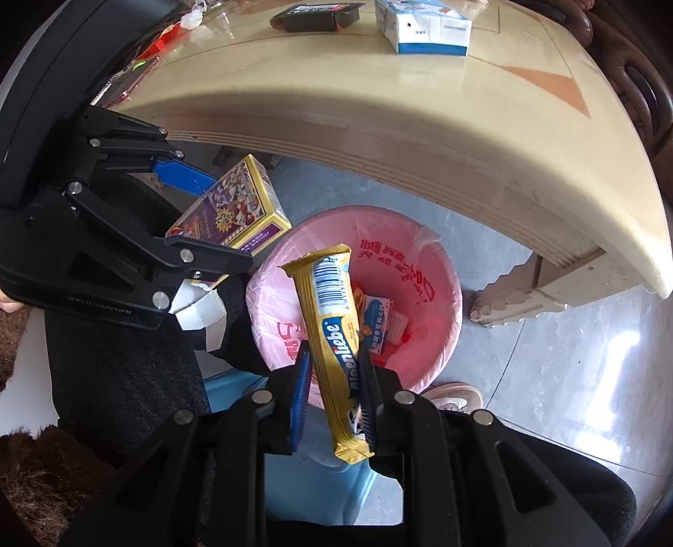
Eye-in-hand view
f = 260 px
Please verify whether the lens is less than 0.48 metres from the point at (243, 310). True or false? true
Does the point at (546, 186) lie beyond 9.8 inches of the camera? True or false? false
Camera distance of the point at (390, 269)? 447 millimetres
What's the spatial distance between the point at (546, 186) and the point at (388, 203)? 533 millimetres
